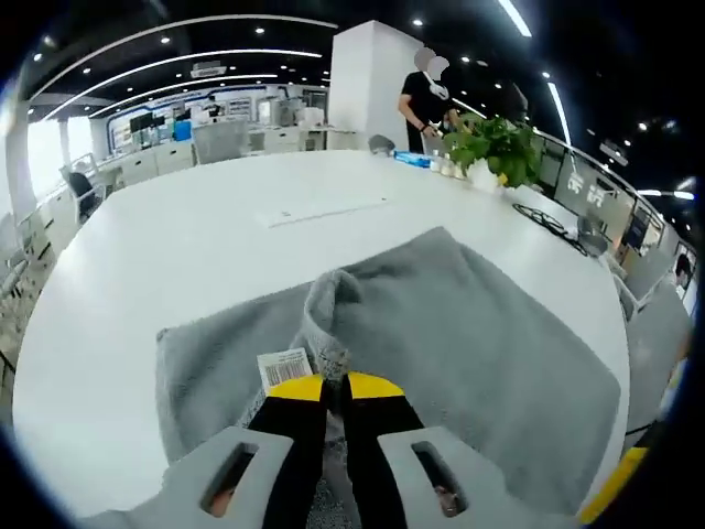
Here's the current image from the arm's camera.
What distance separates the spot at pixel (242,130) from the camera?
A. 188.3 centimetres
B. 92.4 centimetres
A
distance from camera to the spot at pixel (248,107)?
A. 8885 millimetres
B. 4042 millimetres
B
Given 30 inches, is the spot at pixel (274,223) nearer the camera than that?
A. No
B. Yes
B
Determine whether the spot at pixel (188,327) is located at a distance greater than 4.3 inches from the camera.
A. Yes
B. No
A
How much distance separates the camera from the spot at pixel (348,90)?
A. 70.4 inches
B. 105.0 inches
B
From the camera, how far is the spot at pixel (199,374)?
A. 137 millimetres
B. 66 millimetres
A
